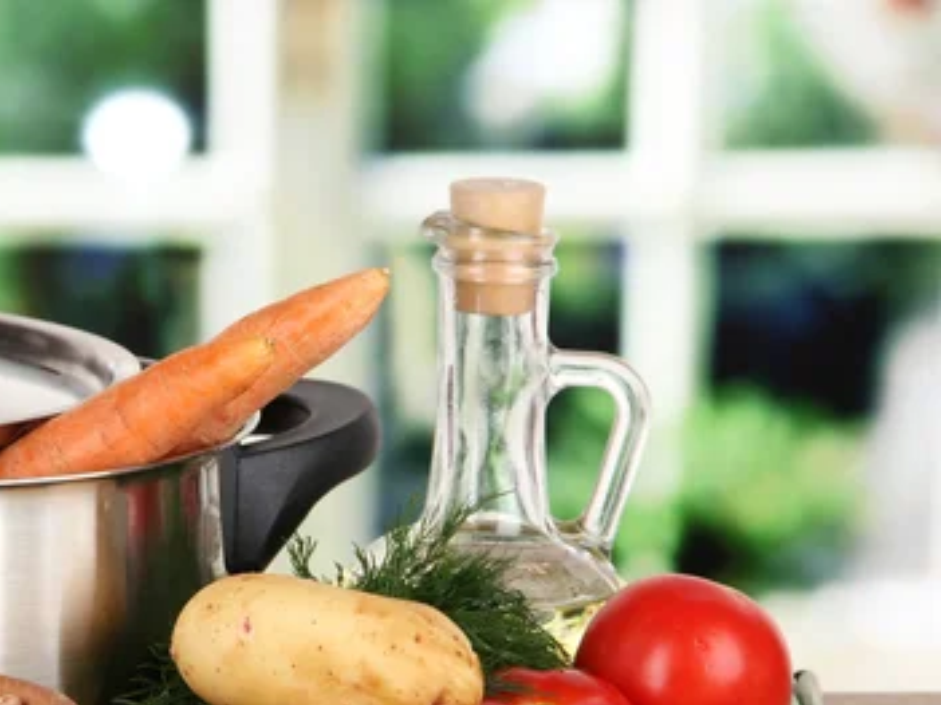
Input: Please report the distance between the lens and the dill sprig at pixel x=373, y=574. (in cm) No need to be exact. Tell me briefly.
Output: Somewhere near 112 centimeters.
Input: From this vantage point, how far off is the glass oil bottle? (in cm) No need to be exact. Tell me briefly.
Output: I'd estimate 115 centimeters.
